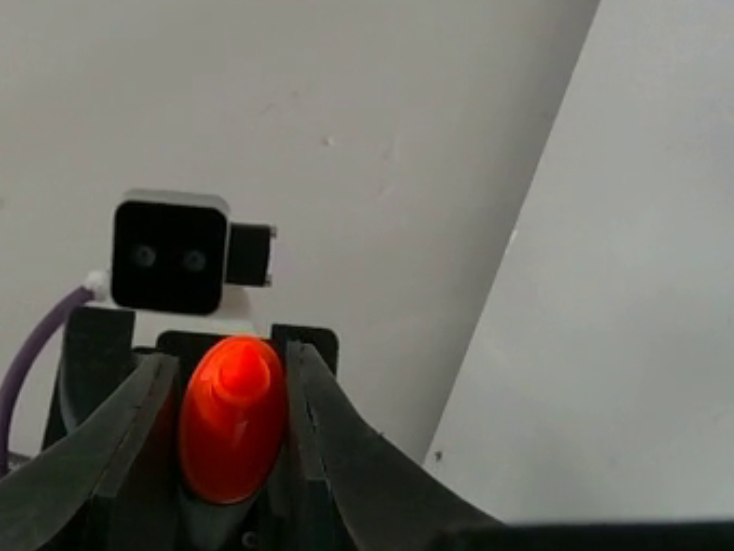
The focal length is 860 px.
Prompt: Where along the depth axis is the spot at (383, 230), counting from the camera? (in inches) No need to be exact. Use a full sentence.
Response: The depth of the spot at (383, 230) is 31 inches.

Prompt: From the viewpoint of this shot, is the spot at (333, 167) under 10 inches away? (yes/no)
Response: No

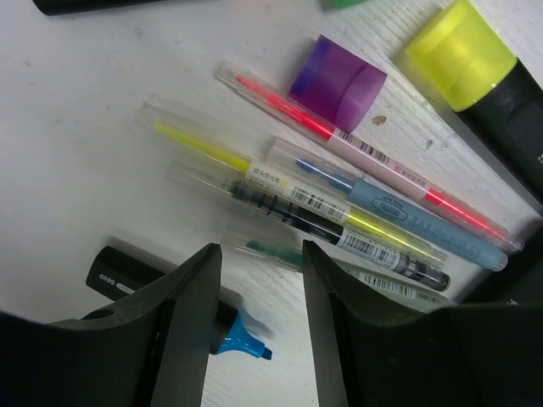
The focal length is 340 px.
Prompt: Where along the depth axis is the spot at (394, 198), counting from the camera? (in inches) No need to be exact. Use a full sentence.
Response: The depth of the spot at (394, 198) is 6 inches.

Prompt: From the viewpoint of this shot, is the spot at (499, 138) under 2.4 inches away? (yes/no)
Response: No

